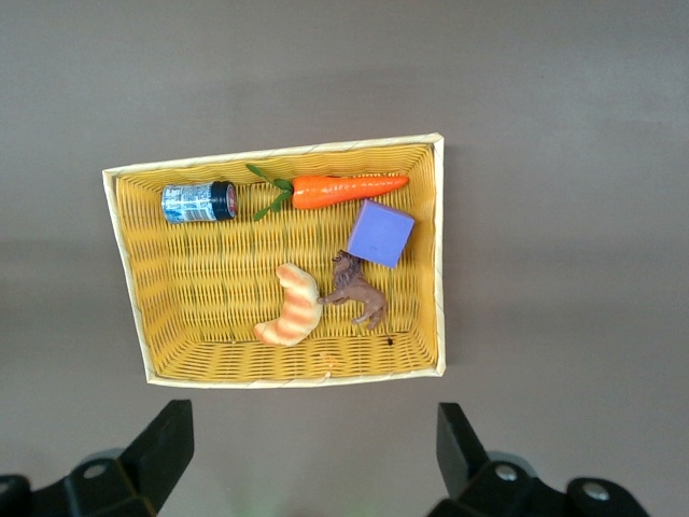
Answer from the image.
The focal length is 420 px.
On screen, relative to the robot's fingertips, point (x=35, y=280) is higher.
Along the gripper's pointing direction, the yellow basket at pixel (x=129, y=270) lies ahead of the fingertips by 34.8 cm.
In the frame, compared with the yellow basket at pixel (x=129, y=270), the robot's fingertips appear lower.
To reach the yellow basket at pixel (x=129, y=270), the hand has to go left.
